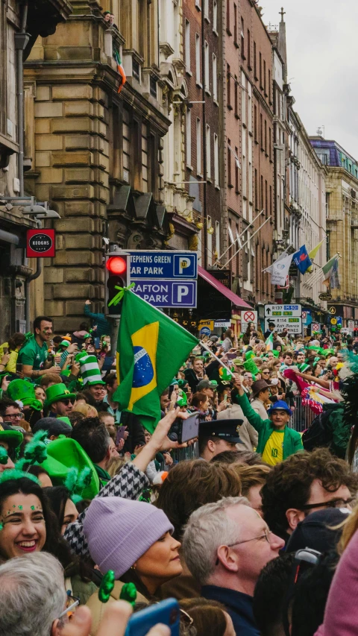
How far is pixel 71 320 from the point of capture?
2391cm

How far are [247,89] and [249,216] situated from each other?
5951 millimetres

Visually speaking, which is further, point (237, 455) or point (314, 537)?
point (237, 455)

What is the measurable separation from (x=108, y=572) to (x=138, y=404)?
591 centimetres

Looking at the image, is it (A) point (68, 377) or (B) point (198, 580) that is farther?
(A) point (68, 377)

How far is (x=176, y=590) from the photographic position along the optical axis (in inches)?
200

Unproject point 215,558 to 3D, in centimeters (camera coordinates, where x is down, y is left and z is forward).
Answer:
(96, -15, 457)

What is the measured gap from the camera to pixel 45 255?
19422 mm

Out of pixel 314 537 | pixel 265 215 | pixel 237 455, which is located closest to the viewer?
pixel 314 537

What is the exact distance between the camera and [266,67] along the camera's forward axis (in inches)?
2511

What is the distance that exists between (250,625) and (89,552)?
826 millimetres

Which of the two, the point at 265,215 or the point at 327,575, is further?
the point at 265,215

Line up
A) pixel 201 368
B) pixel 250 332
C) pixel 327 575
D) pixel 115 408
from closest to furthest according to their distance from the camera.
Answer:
pixel 327 575
pixel 115 408
pixel 201 368
pixel 250 332

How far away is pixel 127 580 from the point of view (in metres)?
4.65

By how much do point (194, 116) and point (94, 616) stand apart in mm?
35272

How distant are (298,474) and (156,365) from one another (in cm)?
384

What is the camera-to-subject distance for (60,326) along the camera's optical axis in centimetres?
2391

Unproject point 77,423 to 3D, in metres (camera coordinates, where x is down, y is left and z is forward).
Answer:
(0.72, 0.69, 7.76)

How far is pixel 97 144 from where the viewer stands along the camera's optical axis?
2411 centimetres

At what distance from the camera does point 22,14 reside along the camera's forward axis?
799 inches

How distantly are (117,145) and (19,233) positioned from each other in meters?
7.14

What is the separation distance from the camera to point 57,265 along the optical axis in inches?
949

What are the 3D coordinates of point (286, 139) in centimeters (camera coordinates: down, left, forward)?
(-1200, -726, 7706)
